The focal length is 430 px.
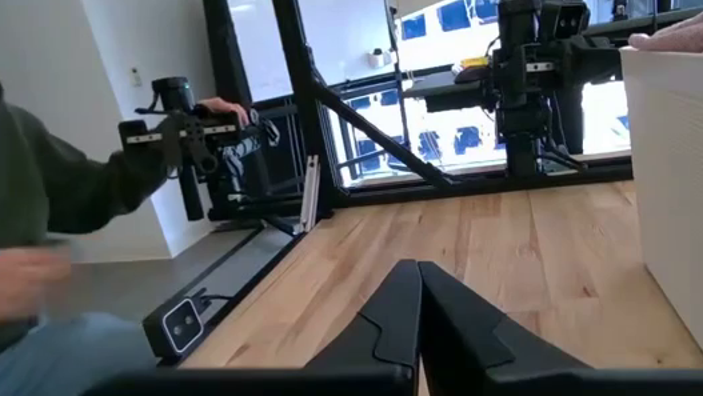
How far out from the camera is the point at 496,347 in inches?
2.45

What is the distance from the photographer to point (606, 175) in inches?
26.82

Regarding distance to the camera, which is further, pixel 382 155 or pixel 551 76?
pixel 382 155

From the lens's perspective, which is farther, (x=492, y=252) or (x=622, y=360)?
(x=492, y=252)

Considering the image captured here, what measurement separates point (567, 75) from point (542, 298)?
0.283 metres

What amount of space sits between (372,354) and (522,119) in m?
0.690

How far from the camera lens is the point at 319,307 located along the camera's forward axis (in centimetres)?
49.7

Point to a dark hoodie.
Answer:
(23, 216)

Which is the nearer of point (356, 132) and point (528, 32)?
point (528, 32)

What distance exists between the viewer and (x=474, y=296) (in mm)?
82

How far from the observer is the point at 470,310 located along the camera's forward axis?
75 millimetres

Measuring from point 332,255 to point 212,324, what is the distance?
0.638ft

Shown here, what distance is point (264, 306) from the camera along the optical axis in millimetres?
528

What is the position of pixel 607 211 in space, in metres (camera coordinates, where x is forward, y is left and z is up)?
(0.577, -0.354, -0.018)

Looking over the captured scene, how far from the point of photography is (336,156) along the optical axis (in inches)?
32.71

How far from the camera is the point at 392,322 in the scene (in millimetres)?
71

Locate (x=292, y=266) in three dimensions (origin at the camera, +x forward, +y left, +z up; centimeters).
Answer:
(62.7, 8.3, -9.8)

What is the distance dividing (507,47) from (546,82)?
0.285ft
